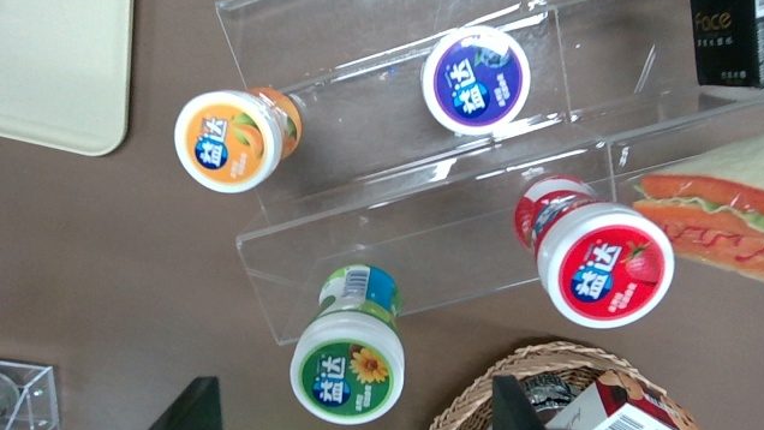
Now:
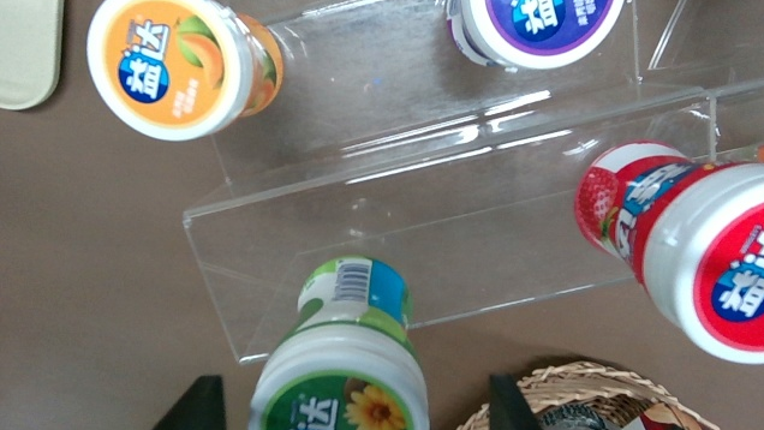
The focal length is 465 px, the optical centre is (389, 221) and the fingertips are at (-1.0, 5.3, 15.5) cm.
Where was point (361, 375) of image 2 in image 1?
[358, 342]
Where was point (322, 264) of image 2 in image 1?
[335, 271]
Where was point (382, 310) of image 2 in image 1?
[376, 302]
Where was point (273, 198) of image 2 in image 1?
[299, 225]
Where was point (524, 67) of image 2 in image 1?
[465, 134]
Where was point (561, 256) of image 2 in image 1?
[508, 259]
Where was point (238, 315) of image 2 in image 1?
[277, 309]
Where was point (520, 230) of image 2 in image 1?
[477, 240]
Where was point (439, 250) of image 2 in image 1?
[419, 257]
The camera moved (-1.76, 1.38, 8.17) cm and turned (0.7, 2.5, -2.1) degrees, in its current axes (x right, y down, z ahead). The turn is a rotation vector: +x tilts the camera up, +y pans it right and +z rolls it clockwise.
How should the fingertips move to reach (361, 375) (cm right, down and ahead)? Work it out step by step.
Same point in image 1: (358, 342)
Lens distortion: small
Corrected for the turn = (358, 342) rotated by (-0.7, -2.5, 2.1) degrees = (333, 347)
Disparity in x = 333 - 361 = -28 px
Pixels from centre = 333 - 389 = -56 px
Depth = (focal length * move right - pixels from centre * move ahead) / disparity = (465 * (-1.76) - (-56) * 8.17) / (-28) = (-818.4 - (-457.52)) / (-28) = -360.88 / (-28) = 12.9 cm
Right of the camera = (x - centre x) * depth / focal length = (361 - 389) * 12.9 / 465 = -0.8 cm
Down from the camera = (y - centre y) * depth / focal length = (375 - 221) * 12.9 / 465 = 4.3 cm
Offset = (right, down, depth) - fingertips = (-0.8, 4.3, 12.9) - (-1.0, 5.3, 15.5) = (0.2, -1.0, -2.6) cm
Between the fingers? maybe
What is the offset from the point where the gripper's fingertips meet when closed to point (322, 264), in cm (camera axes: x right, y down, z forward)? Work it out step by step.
Same point in image 1: (335, 271)
Lens distortion: small, but there's too little parallax to triangulate reliably
Estimated depth ≈ 21.2 cm
Right of the camera = (x - centre x) * depth / focal length = (322 - 389) * 21.2 / 465 = -3.1 cm
Down from the camera = (y - centre y) * depth / focal length = (264 - 221) * 21.2 / 465 = 2.0 cm
Offset = (right, down, depth) - fingertips = (-3.1, 2.0, 21.2) - (-1.0, 5.3, 15.5) = (-2.1, -3.3, 5.7) cm
Between the fingers? no
